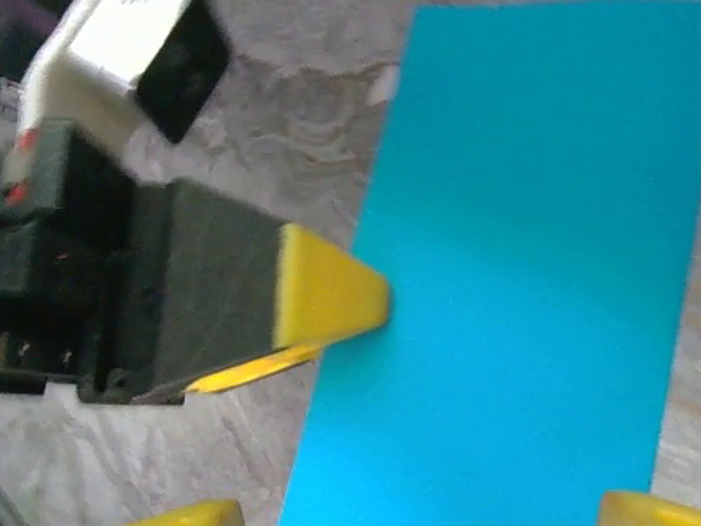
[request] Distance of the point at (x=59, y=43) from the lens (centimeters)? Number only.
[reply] 19
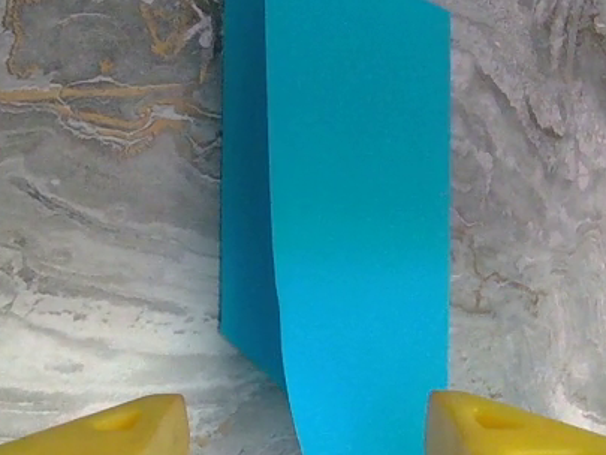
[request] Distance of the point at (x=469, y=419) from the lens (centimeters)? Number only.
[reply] 8
